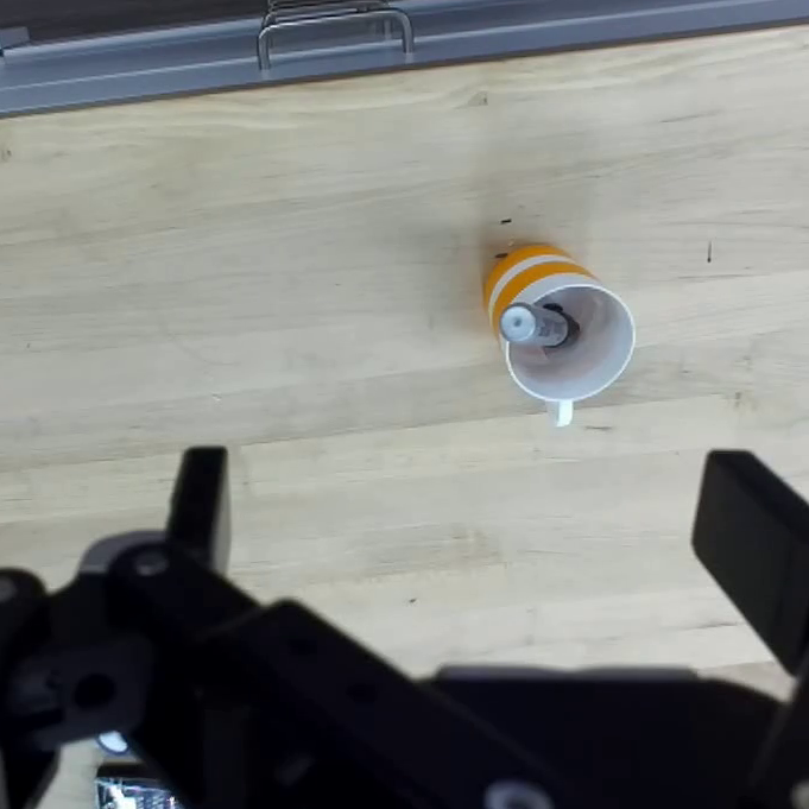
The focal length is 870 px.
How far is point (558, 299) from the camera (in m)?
0.536
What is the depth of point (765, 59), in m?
0.500
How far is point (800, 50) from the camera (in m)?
0.498
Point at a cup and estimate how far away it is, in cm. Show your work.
Pixel: (588, 371)
Edges: (490, 268), (613, 383)
Size in the image = √((613 − 490)² + (383 − 268)²) = 168 px
True size ≈ 10.1 cm
Depth = focal length × true size / size in the image = 870 × 10.1 / 168 = 52.3 cm
